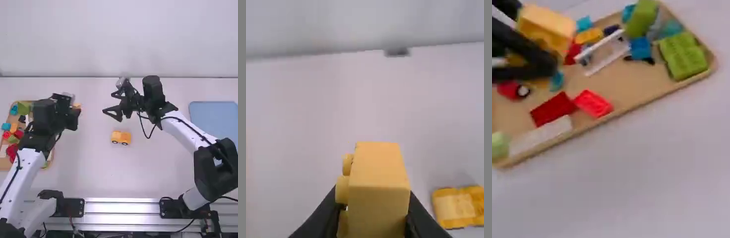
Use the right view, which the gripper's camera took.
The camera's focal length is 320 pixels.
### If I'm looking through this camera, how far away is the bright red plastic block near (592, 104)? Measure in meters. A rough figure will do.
0.49 meters

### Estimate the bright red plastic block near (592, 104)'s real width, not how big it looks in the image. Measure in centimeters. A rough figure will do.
4 centimeters

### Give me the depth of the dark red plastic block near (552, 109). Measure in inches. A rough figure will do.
19 inches

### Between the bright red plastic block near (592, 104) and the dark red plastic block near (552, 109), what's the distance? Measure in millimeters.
61 millimeters

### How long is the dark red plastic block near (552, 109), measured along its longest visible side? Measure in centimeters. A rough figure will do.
6 centimeters

